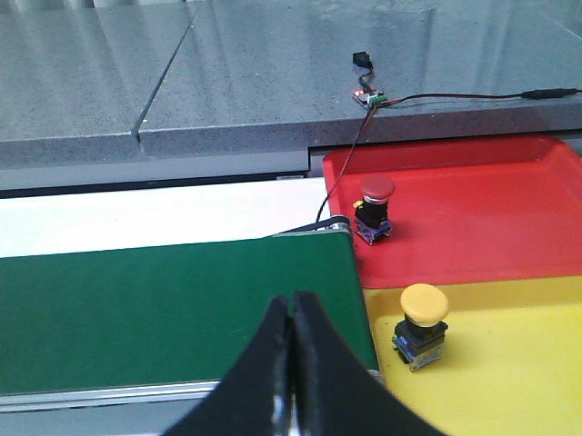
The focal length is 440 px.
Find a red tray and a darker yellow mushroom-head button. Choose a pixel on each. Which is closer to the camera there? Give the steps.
Red tray: pixel (486, 209), depth: about 55.4 cm
Darker yellow mushroom-head button: pixel (423, 302), depth: about 36.1 cm
Compare the depths: 36.1 < 55.4
Closer: darker yellow mushroom-head button
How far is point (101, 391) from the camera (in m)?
0.335
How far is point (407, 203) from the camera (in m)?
0.575
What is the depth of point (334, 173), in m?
0.594
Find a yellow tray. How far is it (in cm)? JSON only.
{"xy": [506, 377], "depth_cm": 38.4}
